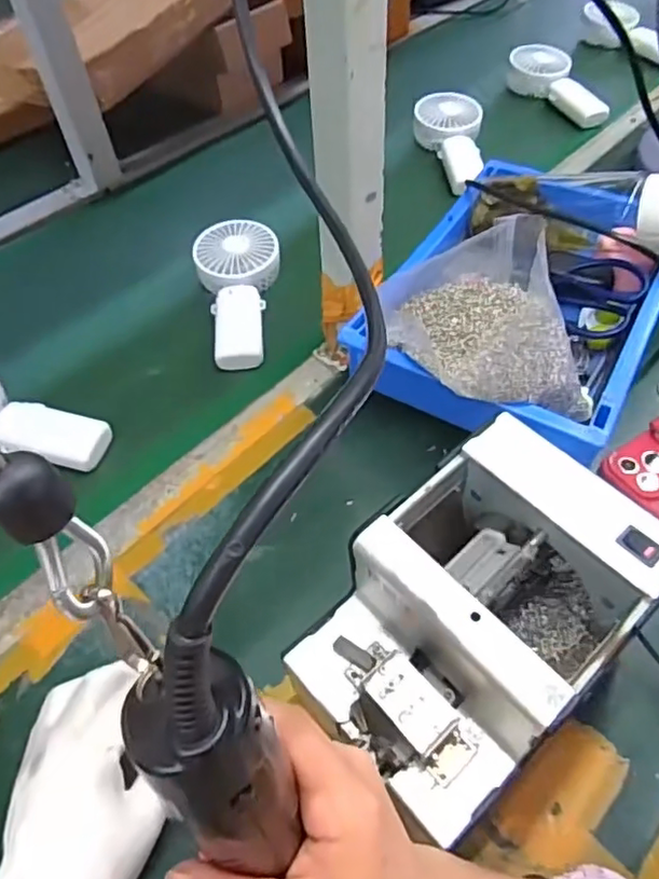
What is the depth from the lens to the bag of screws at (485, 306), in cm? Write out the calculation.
Opposite edges: (523, 215), (576, 421)
Actual size across the view ≈ 16.0 cm
Size in the image = √((576 - 523)² + (421 - 215)²) = 213 px
Focal length ≈ 650 px
Distance from the camera = focal length × actual size / size in the image = 650 × 16.0 / 213 = 48.8 cm
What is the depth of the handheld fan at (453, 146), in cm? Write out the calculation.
Opposite edges: (457, 92), (457, 196)
Actual size across the view ≈ 13.2 cm
Size in the image = 196 - 92 = 104 px
Distance from the camera = focal length × actual size / size in the image = 650 × 13.2 / 104 = 82.5 cm
